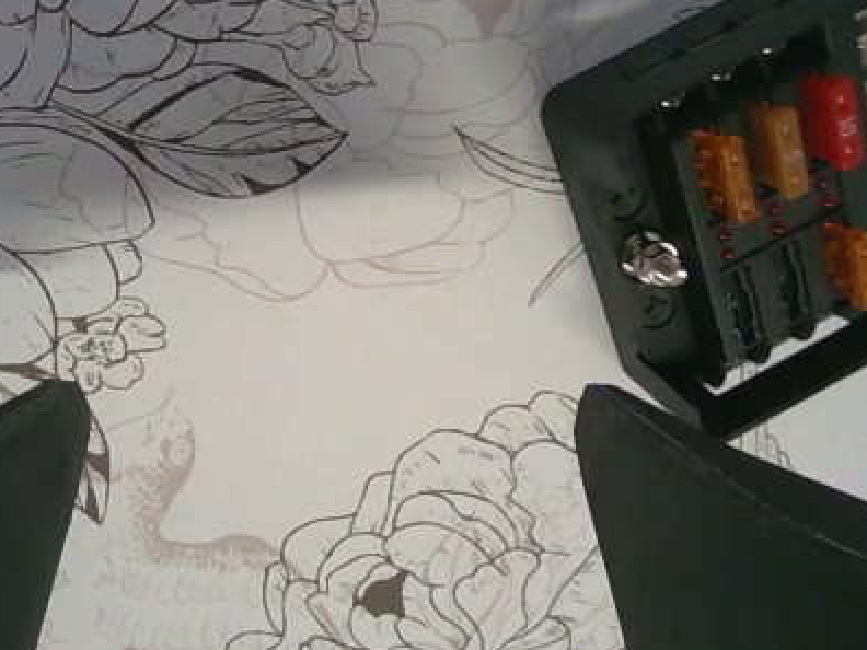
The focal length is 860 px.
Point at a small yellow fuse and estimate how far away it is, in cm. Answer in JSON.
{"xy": [780, 152], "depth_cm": 16.9}
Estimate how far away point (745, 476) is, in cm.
9.6
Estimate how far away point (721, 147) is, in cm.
16.7
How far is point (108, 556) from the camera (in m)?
0.208
